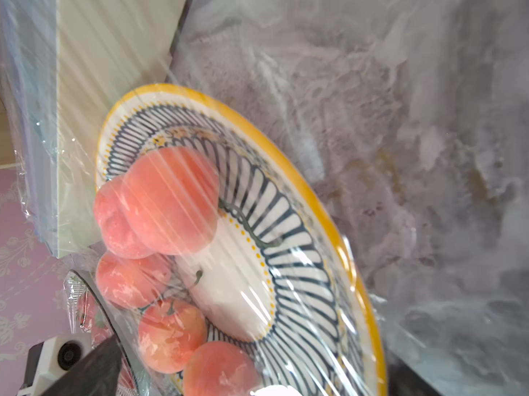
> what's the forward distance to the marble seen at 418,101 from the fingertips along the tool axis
19 millimetres
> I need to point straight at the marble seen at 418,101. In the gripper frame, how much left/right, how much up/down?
right by 55 millimetres; up by 83 millimetres
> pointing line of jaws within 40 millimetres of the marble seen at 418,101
no
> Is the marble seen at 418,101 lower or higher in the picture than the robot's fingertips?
higher
